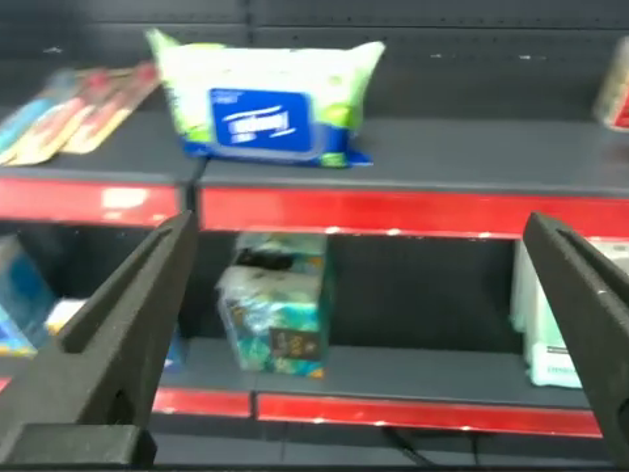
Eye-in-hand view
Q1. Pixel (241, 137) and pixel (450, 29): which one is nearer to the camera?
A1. pixel (241, 137)

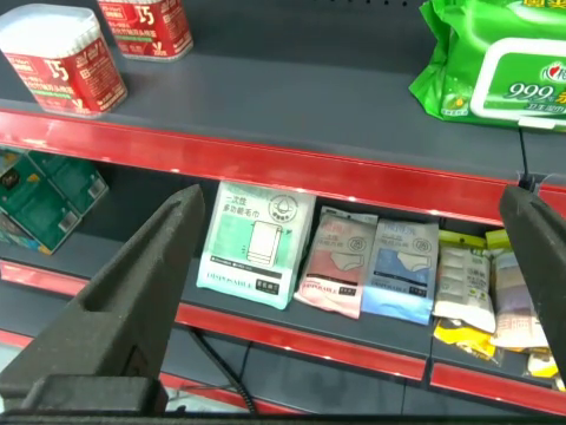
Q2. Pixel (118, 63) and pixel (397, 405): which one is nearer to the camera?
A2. pixel (118, 63)

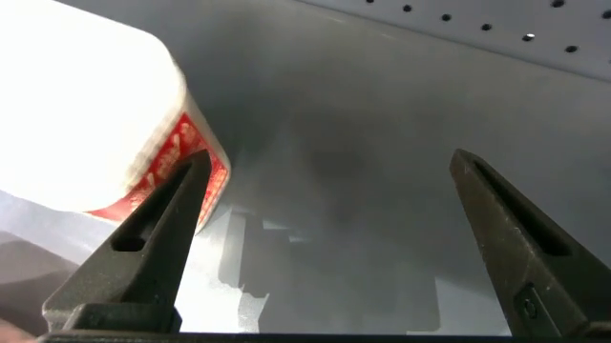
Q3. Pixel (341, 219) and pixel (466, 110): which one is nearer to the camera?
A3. pixel (341, 219)

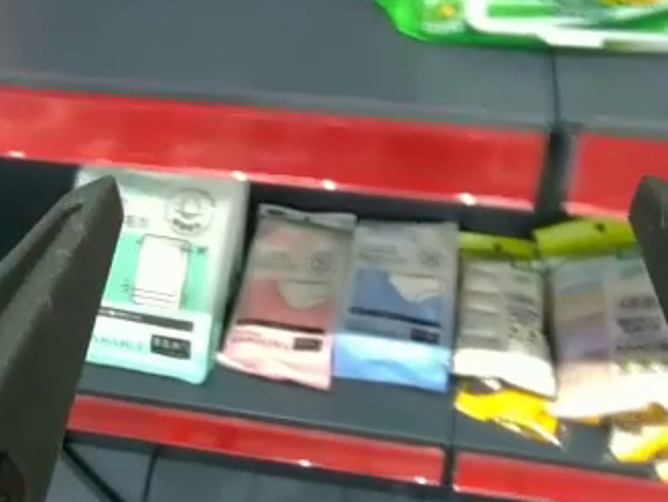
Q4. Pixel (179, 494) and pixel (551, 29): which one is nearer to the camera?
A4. pixel (551, 29)

